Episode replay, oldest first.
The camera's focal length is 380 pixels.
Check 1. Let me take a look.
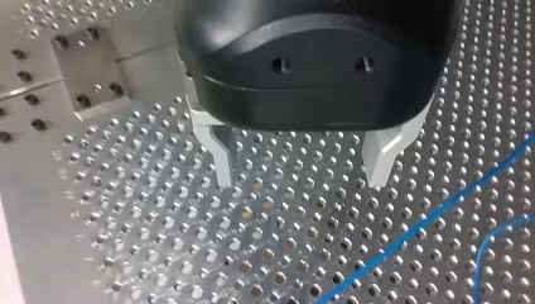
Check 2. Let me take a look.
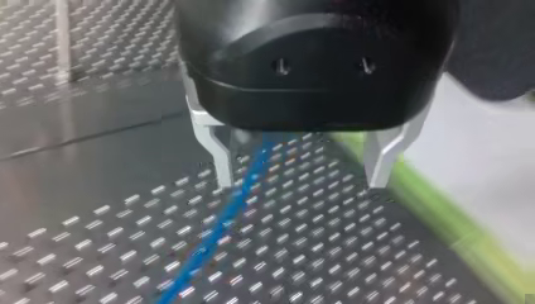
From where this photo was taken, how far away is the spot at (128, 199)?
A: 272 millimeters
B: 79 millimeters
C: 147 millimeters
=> A
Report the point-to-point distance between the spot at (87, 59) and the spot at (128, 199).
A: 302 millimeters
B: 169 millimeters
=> B
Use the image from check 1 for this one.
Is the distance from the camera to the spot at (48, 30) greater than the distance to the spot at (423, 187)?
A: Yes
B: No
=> A
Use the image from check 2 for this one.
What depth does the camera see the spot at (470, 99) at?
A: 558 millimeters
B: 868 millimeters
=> A
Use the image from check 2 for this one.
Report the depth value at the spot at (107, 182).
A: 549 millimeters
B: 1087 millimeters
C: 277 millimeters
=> C
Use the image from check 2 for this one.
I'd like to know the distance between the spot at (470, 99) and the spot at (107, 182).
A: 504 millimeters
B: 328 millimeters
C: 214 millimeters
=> A
